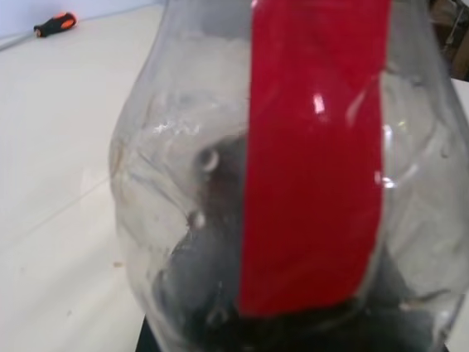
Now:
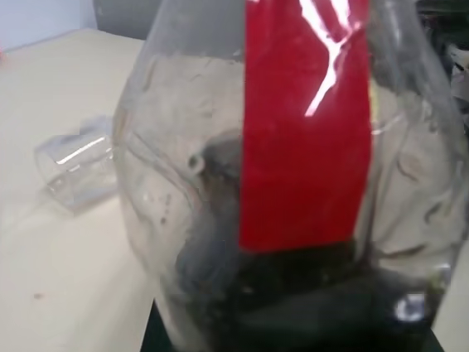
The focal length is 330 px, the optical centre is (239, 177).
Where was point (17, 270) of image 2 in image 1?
[89, 232]
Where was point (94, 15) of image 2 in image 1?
out of view
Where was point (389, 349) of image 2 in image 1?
on the gripper
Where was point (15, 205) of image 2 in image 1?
[88, 168]
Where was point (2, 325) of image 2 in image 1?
[74, 285]
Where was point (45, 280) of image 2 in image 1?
[116, 246]
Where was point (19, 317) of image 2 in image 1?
[90, 280]
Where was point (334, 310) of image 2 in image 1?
on the gripper
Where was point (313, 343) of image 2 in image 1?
on the gripper
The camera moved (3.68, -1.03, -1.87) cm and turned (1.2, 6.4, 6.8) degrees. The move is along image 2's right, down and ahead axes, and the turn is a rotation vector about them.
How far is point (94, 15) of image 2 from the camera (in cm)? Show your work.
In image 1: out of view, so can't triangulate
Depth ≈ 83.8 cm
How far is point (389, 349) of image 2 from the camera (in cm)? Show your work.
In image 1: it moves with the camera, so can't triangulate
Depth ≈ 8.1 cm
